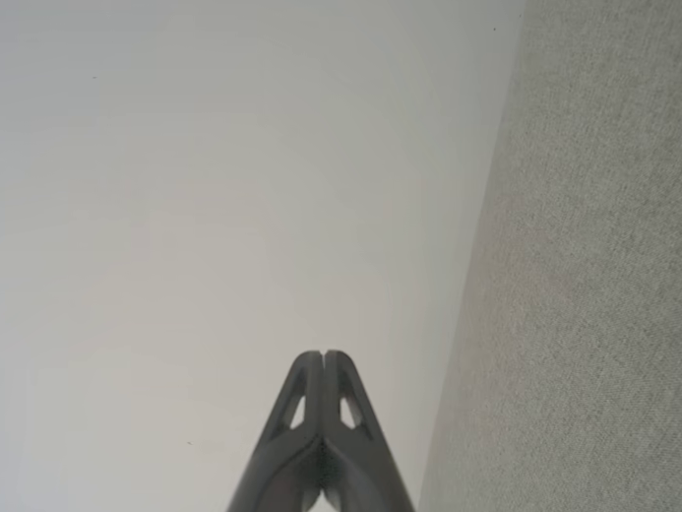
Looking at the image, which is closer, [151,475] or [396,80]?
[396,80]

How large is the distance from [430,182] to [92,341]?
0.474m

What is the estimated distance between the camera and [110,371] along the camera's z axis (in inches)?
24.67

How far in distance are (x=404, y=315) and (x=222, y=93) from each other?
35.5cm

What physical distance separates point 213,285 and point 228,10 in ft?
0.994

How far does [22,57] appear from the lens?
498 millimetres

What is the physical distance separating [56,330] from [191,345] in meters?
0.170

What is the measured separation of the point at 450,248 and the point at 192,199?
32.4cm

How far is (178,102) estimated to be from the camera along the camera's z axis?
0.540 m

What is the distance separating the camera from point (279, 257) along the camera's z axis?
0.613 metres

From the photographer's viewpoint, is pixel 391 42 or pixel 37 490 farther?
pixel 37 490

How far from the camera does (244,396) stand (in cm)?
67.2

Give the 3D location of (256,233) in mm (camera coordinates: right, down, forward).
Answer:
(-105, -27, 600)

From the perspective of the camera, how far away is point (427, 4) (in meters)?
0.530

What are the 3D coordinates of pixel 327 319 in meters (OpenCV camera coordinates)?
(-0.020, 0.085, 0.651)

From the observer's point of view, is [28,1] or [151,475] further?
[151,475]

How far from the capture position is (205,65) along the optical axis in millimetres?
531

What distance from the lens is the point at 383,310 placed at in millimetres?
657

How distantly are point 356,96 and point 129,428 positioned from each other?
21.08 inches

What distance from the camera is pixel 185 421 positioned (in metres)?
0.669

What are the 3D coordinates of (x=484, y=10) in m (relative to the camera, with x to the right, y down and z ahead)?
(0.146, -0.251, 0.536)
